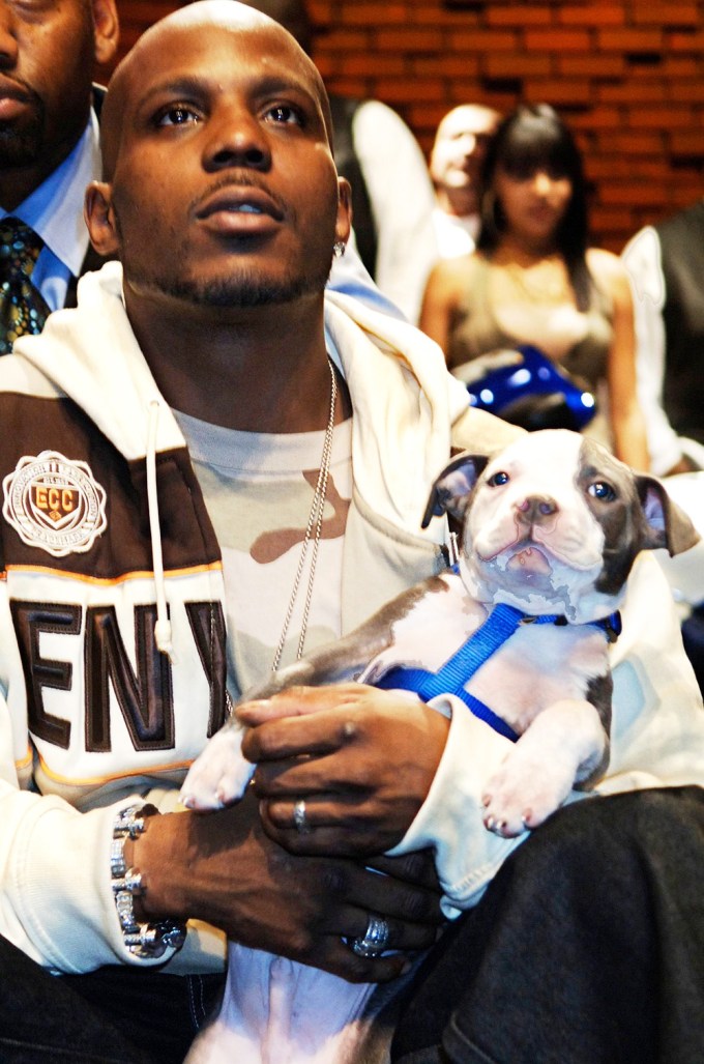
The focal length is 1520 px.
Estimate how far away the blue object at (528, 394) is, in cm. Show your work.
Edges: (467, 363), (593, 418)
Physical size ≈ 23.3 cm
Apparent size = sqrt((593 - 467)^2 + (418 - 363)^2) = 137 px
Distance from the camera = focal length * physical size / apparent size = 1520 * 23.3 / 137 = 258.5 cm
